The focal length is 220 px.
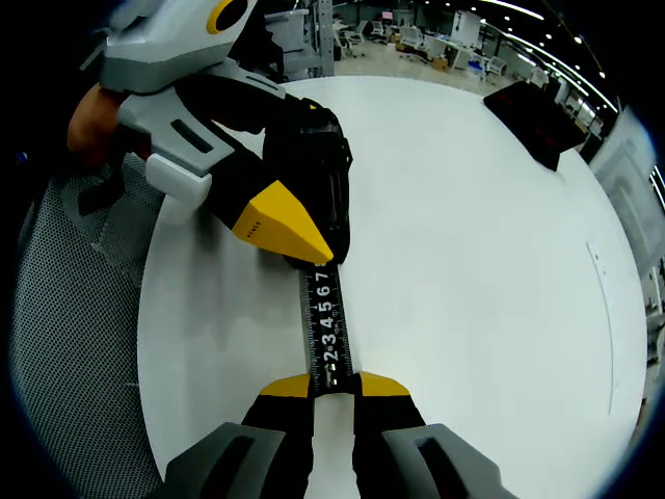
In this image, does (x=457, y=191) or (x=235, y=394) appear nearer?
(x=235, y=394)

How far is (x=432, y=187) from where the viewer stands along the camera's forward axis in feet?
0.61

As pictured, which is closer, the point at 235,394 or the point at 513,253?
the point at 235,394

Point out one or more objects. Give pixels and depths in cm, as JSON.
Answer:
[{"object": "case", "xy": [320, 167], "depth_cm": 11.8}]

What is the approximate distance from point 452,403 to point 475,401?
0.068ft

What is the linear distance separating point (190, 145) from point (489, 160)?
12.25 inches

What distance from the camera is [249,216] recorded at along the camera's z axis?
9.6cm

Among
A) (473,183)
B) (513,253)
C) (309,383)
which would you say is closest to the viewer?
(309,383)

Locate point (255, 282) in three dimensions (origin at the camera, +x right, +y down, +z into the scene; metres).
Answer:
(-0.059, 0.014, 0.155)

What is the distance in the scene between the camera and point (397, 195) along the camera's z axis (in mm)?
180

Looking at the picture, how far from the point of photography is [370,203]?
0.580 feet

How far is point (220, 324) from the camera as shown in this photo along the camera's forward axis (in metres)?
0.14

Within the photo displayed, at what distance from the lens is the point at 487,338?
13.0 centimetres

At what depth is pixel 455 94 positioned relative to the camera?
0.31 m

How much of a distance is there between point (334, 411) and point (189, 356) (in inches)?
4.39

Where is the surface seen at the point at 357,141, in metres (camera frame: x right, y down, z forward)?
(0.025, -0.131, 0.211)

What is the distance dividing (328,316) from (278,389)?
5.0cm

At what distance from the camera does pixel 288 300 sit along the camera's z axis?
5.86 inches
